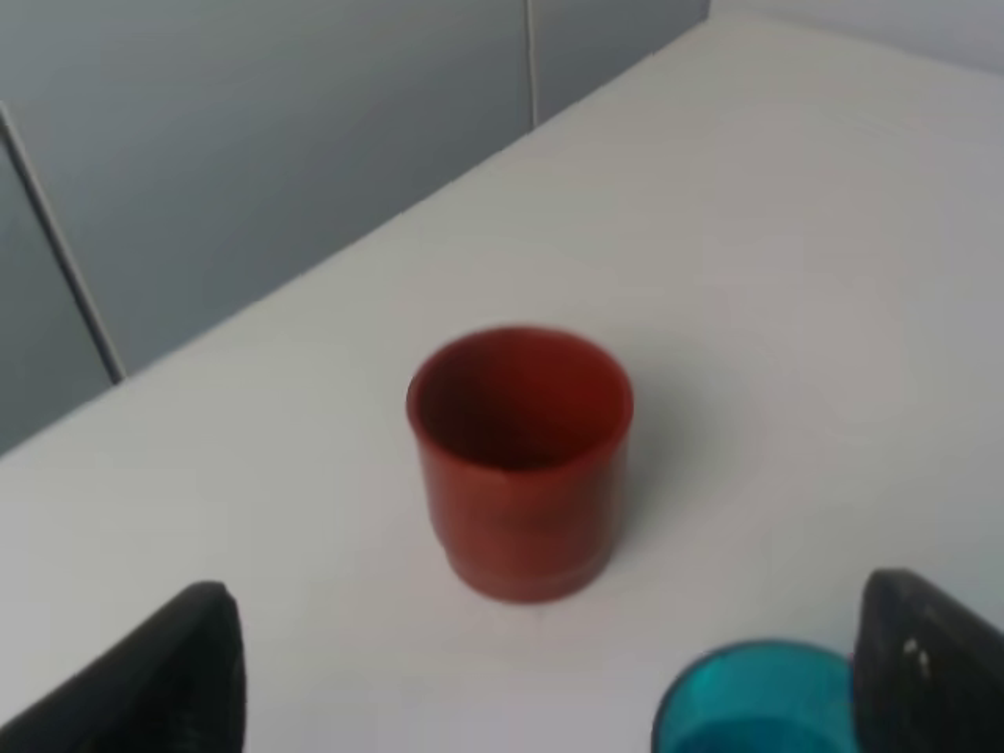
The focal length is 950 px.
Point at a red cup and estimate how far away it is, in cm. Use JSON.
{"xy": [518, 408], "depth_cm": 39.6}
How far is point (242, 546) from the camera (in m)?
0.404
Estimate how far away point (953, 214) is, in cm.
58.5
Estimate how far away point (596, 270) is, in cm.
54.8
